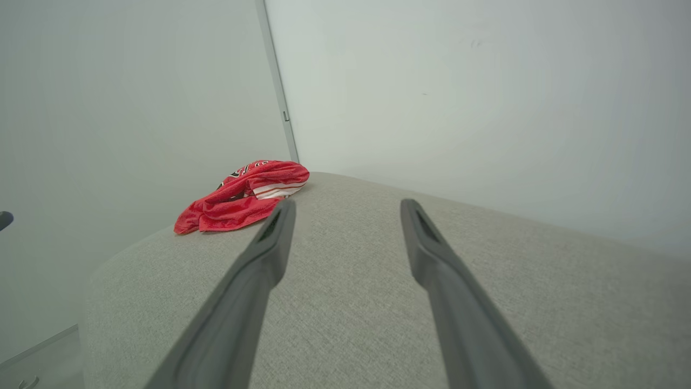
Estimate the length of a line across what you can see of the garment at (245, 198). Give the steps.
Actual size ≈ 21.9 cm
Edges: (196, 231), (298, 163)
Apparent size = sqrt((298 - 196)^2 + (231 - 163)^2) = 123 px
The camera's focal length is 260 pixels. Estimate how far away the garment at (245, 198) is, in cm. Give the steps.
Distance from the camera = focal length * actual size / apparent size = 260 * 21.9 / 123 = 46.3 cm
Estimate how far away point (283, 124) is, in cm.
97.9
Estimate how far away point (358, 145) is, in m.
0.79
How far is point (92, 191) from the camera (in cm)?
63.1
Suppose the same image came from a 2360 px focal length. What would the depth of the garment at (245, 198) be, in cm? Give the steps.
Distance from the camera = focal length * actual size / apparent size = 2360 * 21.9 / 123 = 420.2 cm
